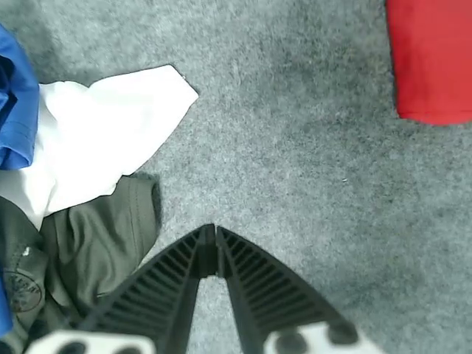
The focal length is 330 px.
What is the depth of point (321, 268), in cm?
25.1
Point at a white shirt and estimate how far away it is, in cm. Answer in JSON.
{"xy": [96, 140], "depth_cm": 23.1}
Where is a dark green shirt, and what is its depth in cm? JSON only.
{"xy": [96, 243], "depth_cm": 24.3}
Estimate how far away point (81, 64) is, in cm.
24.3
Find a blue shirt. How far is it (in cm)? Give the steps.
Location: (15, 102)
Opposite edges: (19, 46), (19, 168)
Apparent size = 168 - 46 = 122 px
Real size ≈ 8.0 cm
Distance = focal length × real size / apparent size = 330 × 8.0 / 122 = 21.6 cm
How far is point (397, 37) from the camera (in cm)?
21.4
